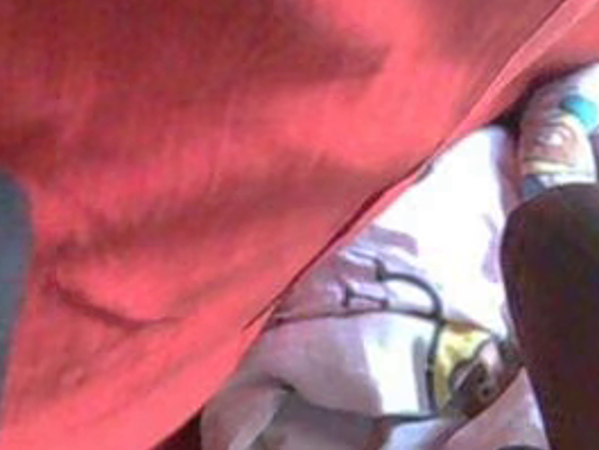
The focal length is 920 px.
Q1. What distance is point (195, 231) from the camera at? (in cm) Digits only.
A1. 14.6

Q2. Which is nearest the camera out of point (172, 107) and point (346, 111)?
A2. point (172, 107)

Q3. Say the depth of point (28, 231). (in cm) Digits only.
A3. 9.8

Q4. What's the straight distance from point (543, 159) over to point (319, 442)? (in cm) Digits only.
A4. 21.7

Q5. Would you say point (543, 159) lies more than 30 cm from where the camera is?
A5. yes

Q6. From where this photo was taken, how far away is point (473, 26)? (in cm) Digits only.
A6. 16.0

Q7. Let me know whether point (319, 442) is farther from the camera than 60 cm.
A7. no

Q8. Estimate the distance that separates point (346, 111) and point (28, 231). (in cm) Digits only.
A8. 6.5

